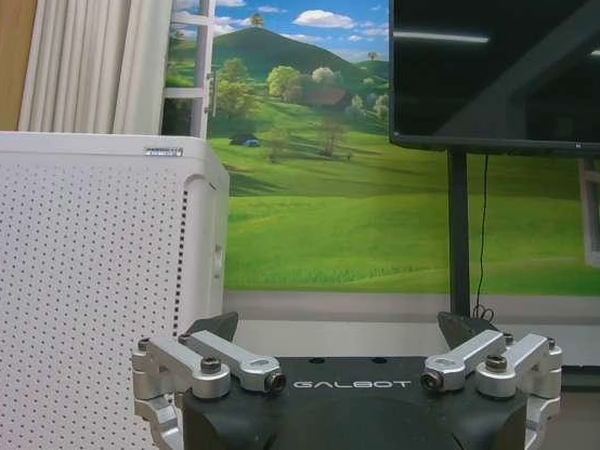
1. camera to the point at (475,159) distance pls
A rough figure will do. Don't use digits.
One hundred twenty-nine centimetres
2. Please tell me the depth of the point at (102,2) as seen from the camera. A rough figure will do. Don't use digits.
One hundred twenty-six centimetres
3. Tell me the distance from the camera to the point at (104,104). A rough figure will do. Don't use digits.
One hundred twenty centimetres
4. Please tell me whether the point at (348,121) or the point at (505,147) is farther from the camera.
The point at (348,121)
